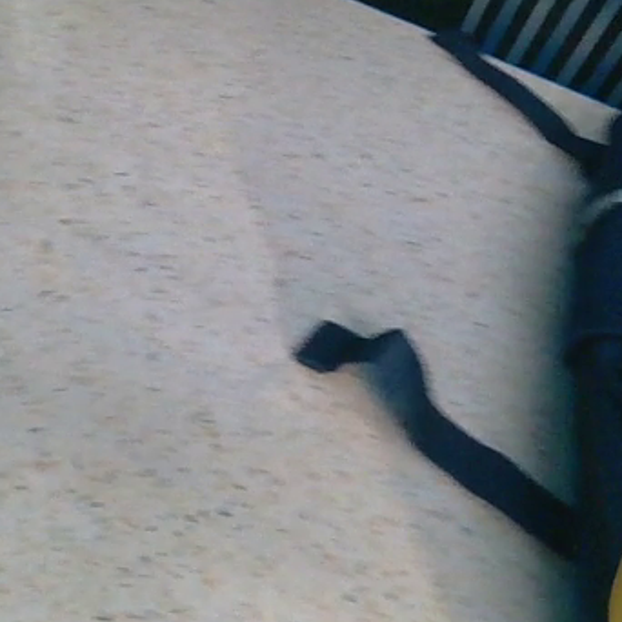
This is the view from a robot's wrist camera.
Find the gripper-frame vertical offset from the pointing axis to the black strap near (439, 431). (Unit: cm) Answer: Down by 9.8 cm
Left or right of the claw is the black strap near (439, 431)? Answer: Right
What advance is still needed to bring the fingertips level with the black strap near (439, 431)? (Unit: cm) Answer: ~17.3 cm
